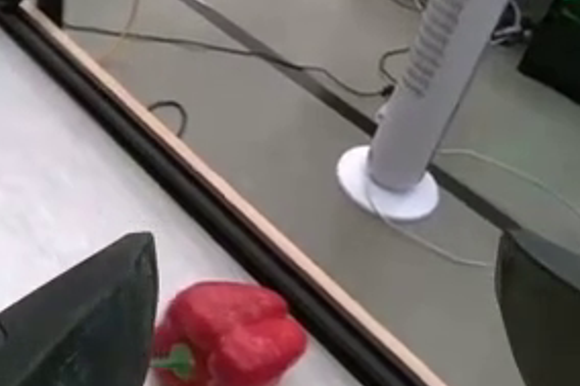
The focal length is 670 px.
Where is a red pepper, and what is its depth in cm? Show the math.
Location: (227, 338)
Edge pixels: (163, 385), (285, 304)
Size in pixels = sqrt((285 - 163)^2 + (385 - 304)^2) = 146 px
Actual size ≈ 8.2 cm
Depth = focal length * actual size / size in pixels = 670 * 8.2 / 146 = 37.6 cm
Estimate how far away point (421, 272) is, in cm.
180.8
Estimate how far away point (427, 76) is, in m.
1.689
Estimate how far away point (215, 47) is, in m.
2.473
